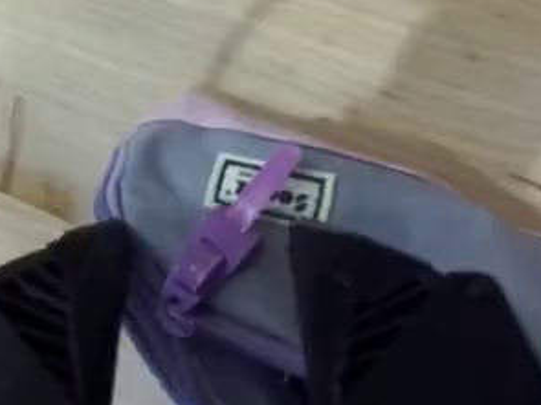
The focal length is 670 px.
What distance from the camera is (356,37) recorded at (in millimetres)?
253

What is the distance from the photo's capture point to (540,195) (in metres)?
0.254

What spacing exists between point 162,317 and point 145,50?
12.2cm

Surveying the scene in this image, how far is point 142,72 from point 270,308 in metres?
0.125

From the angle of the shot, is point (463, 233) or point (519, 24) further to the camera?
point (519, 24)

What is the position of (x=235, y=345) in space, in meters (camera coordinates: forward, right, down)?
(0.198, -0.011, 0.042)

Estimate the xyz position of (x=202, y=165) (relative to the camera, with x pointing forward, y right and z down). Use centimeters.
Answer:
(21.4, -2.2, -1.2)

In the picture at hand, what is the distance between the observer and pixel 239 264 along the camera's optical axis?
0.200 meters

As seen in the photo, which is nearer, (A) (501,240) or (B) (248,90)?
(A) (501,240)

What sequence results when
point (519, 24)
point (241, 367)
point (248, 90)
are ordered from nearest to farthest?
point (241, 367)
point (519, 24)
point (248, 90)

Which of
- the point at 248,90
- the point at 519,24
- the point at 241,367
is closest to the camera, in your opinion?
the point at 241,367

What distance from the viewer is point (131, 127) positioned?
0.912 feet

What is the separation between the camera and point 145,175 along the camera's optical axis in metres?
0.213

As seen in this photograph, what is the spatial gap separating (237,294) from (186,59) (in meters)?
0.111

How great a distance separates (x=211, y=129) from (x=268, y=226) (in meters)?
0.039

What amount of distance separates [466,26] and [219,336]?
141mm

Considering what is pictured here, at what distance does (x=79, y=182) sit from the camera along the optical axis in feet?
0.947

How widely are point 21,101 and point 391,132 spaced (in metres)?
0.158

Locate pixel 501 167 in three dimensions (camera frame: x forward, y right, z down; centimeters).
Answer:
(25.4, 8.4, -1.3)

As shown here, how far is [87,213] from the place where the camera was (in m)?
0.291

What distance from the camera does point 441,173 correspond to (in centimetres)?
25.8

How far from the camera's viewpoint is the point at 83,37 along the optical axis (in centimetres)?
27.3

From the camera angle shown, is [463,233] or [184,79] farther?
[184,79]
